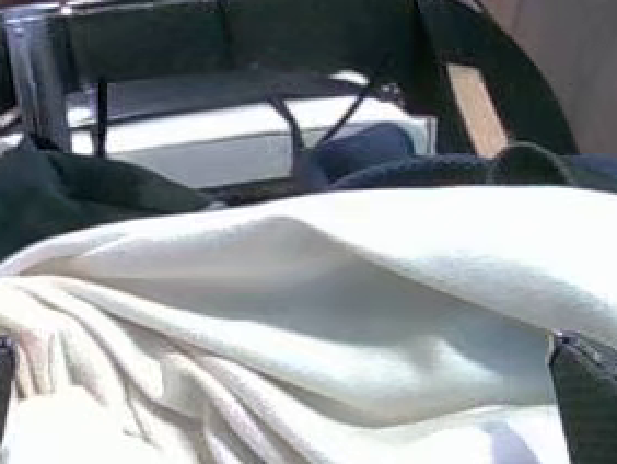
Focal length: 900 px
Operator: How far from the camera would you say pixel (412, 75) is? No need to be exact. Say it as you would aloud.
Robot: three hundred eighty-three millimetres
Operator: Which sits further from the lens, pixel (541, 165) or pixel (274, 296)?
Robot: pixel (541, 165)
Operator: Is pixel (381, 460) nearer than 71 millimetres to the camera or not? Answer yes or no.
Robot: no
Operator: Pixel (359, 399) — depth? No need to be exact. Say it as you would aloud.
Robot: one hundred thirty millimetres
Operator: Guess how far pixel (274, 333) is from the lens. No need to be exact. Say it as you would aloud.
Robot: one hundred thirty-six millimetres
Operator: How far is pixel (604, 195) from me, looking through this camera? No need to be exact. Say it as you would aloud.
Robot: one hundred thirty-six millimetres
